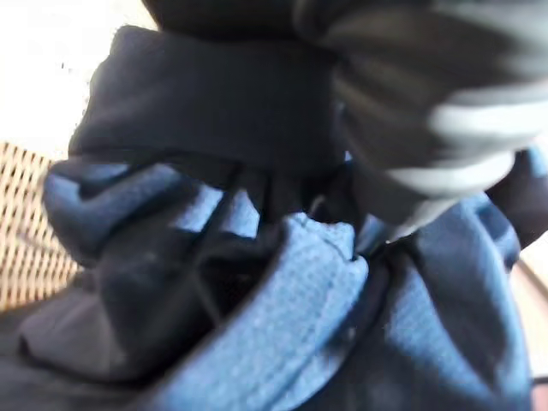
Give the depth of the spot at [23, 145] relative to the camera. Approx. 7.9 inches.
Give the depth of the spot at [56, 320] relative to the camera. Approx. 3.0 inches.
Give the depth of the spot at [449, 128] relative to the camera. Approx. 2.1 inches.
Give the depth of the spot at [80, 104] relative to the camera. Approx. 9.1 inches.
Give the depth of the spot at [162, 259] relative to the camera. Approx. 2.6 inches.
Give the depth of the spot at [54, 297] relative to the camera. Approx. 3.3 inches.
